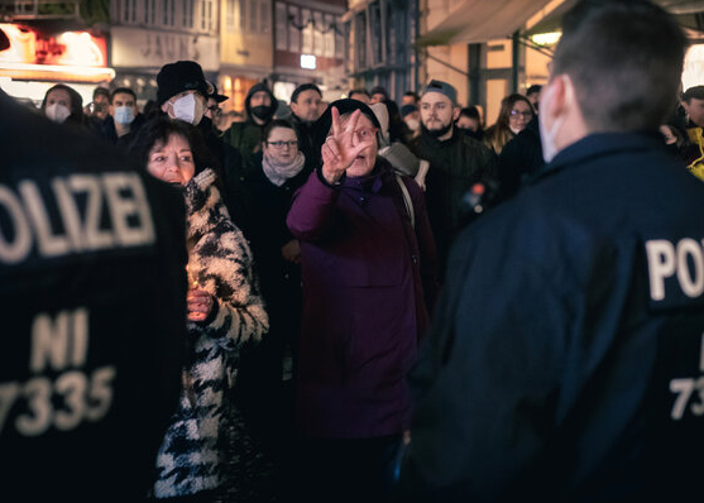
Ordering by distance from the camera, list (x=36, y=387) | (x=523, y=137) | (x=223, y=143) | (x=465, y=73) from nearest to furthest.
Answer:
(x=36, y=387) → (x=523, y=137) → (x=223, y=143) → (x=465, y=73)

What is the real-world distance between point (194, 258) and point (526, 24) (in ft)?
56.6

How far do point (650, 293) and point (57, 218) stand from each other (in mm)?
1233

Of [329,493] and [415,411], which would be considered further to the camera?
[329,493]

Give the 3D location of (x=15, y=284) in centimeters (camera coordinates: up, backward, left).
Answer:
(-6, -188, 60)

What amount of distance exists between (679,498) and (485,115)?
2163cm

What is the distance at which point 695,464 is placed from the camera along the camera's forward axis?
2.37 meters

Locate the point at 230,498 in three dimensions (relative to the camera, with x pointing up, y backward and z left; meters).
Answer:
(-1.42, -6.03, 0.70)

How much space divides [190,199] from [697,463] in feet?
8.59

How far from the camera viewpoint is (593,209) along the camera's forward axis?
7.37 feet

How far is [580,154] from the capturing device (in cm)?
234

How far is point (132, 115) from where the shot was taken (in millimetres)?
10219

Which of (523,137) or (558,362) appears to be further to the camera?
(523,137)

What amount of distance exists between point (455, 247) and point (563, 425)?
0.46 m

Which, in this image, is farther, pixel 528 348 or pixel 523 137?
pixel 523 137

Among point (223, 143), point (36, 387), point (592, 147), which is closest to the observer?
point (36, 387)

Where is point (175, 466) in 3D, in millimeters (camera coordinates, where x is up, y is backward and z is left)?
(-850, -4131, 698)

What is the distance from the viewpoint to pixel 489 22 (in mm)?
20780

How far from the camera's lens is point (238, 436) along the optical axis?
7100 mm

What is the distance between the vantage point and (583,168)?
232 cm

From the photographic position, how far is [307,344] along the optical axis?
4743 millimetres

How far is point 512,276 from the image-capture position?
2.22 meters

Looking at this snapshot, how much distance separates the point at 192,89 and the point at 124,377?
498cm
